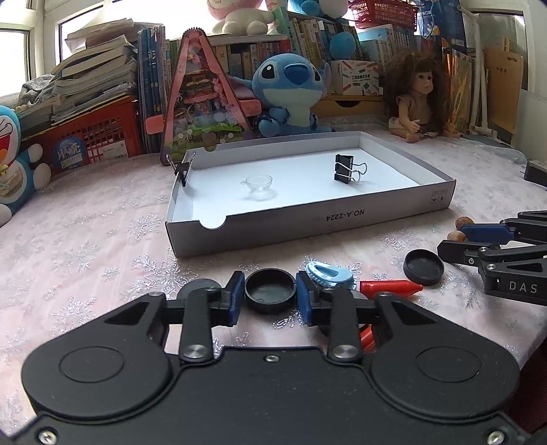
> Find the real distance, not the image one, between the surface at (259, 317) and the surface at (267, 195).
0.166 m.
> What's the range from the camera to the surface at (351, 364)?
0.055 m.
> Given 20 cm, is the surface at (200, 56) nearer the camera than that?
No.
